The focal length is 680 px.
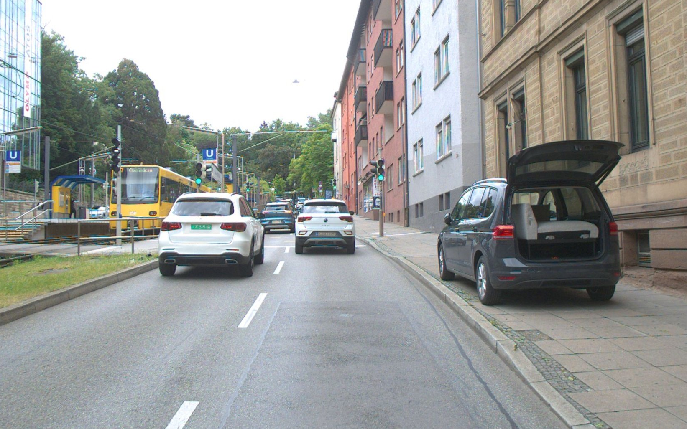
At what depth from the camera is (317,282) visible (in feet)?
42.4

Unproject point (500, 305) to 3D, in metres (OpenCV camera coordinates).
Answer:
(2.10, 1.16, 9.10)

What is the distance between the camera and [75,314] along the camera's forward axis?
9.13 meters

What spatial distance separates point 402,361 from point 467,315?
2.48 metres

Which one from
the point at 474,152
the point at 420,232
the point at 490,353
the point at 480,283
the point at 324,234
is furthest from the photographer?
the point at 420,232

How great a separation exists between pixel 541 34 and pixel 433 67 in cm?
1163

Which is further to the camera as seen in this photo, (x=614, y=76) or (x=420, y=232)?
(x=420, y=232)

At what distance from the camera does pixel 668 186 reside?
1003 cm

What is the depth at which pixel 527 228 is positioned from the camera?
887cm

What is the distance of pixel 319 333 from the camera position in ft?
26.4

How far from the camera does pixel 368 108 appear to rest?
1955 inches

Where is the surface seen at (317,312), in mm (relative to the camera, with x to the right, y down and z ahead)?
(-364, 1310, 9514)

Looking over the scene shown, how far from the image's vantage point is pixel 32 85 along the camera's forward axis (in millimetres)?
57919

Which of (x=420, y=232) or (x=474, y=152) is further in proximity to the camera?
(x=420, y=232)

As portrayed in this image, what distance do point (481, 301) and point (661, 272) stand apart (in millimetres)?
2961

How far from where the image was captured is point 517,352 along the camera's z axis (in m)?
6.61

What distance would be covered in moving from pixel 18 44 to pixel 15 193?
38.5ft

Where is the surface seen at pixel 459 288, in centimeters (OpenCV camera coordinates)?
(189, 114, 1105)

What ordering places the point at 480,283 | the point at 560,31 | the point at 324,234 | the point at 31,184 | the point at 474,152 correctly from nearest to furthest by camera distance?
the point at 480,283
the point at 560,31
the point at 324,234
the point at 474,152
the point at 31,184

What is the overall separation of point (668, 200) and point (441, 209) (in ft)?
51.4

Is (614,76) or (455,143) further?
(455,143)

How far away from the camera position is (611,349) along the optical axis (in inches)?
260

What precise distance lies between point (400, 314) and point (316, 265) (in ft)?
22.5
